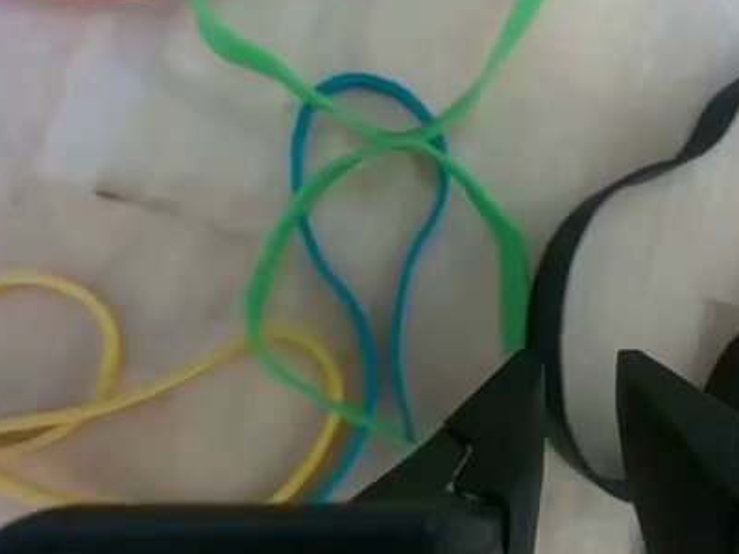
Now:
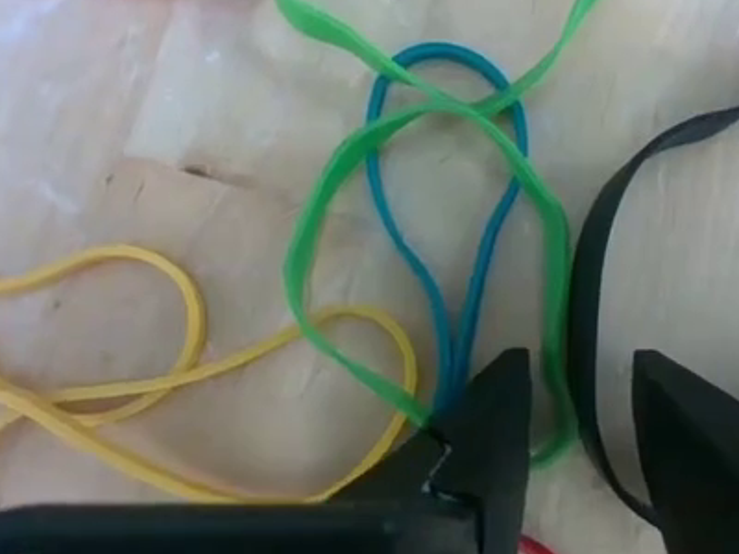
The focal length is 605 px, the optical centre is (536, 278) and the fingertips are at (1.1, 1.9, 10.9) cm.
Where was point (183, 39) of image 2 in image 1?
[95, 59]
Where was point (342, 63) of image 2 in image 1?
[263, 89]
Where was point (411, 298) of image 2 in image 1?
[333, 321]
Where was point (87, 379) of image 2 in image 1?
out of view
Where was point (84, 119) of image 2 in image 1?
out of view
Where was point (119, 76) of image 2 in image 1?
[23, 95]
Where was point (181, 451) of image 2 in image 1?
[100, 481]
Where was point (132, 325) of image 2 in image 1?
[40, 355]
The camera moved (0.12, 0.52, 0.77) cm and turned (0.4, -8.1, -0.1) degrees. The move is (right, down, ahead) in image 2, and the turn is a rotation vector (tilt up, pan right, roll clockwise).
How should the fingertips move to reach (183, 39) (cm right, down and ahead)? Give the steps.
In image 1: (95, 59)
Lens distortion: small
Corrected for the turn = (95, 59) rotated by (-0.4, 8.1, 0.1) degrees = (216, 81)
Parallax in y = 81 - 39 = 42 px
Pixels from centre = 81 - 278 = -197 px
Depth = (focal length * move down - pixels from centre * move ahead) / parallax = (605 * 0.52 - (-197) * 0.77) / 42 = (314.6 - (-151.69)) / 42 = 466.29 / 42 = 11.1 cm
Right of the camera: about -6.6 cm
Down from the camera: about -4.5 cm
From the fingertips = (right, down, depth) - fingertips = (-6.6, -4.5, 11.1) - (1.1, 1.9, 10.9) = (-7.7, -6.4, 0.2) cm
Would the fingertips close on that exact spot? no
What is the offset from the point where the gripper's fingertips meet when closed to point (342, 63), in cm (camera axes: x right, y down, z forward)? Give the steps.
In image 1: (263, 89)
Lens distortion: small
Corrected for the turn = (263, 89) rotated by (-0.4, 8.1, 0.1) degrees = (361, 103)
Parallax in y = 103 - 63 = 40 px
Pixels from centre = 103 - 278 = -175 px
Depth = (focal length * move down - pixels from centre * move ahead) / parallax = (605 * 0.52 - (-175) * 0.77) / 40 = (314.6 - (-134.75)) / 40 = 449.35 / 40 = 11.2 cm
Right of the camera = (x - centre x) * depth / focal length = (342 - 536) * 11.2 / 605 = -3.6 cm
Down from the camera = (y - centre y) * depth / focal length = (63 - 278) * 11.2 / 605 = -4.0 cm
From the fingertips = (right, down, depth) - fingertips = (-3.6, -4.0, 11.2) - (1.1, 1.9, 10.9) = (-4.7, -5.9, 0.3) cm
Would the fingertips close on that exact spot? no
